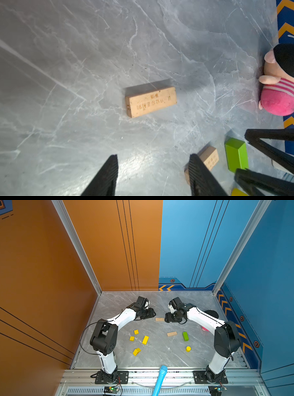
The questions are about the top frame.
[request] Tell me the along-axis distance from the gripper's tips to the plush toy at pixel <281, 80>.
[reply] 256 mm.
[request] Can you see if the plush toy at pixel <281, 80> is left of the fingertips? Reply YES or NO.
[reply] NO.
